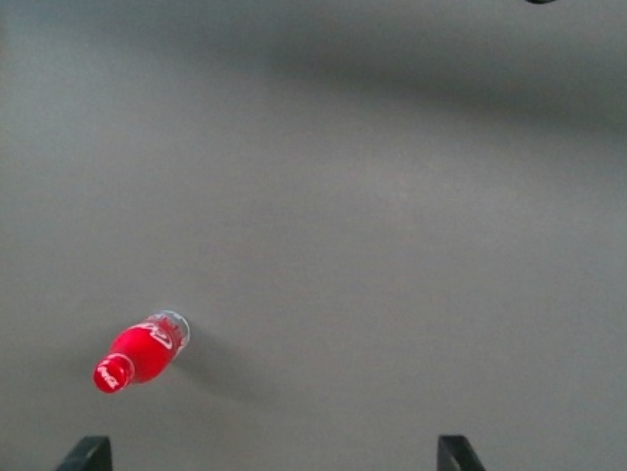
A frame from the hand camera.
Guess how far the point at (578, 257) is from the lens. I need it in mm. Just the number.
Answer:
644
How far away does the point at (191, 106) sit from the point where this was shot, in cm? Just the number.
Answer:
63.2
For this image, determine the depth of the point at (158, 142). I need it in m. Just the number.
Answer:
0.636
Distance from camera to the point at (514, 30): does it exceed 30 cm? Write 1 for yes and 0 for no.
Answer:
1
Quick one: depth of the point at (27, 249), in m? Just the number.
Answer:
0.647
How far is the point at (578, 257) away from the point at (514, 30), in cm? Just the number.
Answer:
25.9
